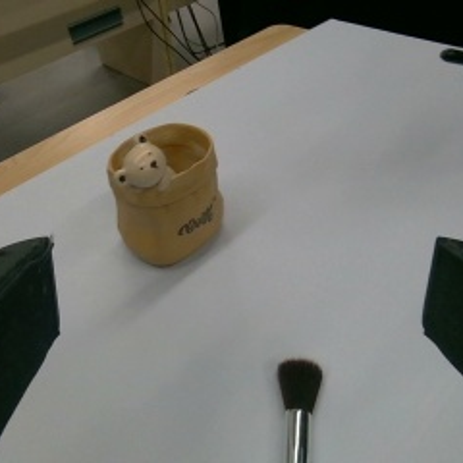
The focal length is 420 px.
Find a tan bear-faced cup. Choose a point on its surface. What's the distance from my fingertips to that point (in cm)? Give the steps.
Where the fingertips would meet: pixel (233, 259), depth ≈ 11.4 cm
Tan bear-faced cup: pixel (168, 193), depth ≈ 27.6 cm
Forward = object depth − fingertip depth = 27.6 − 11.4 = 16.2 cm
Right of the fingertips ≈ -2.9 cm
Down from the fingertips ≈ -3.2 cm
Total distance = √(forward² + right² + down²) = √(16.2² + (-2.9)² + (-3.2)²) = 16.8 cm
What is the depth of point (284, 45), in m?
0.58
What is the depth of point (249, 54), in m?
0.62
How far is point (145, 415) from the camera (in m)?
0.24
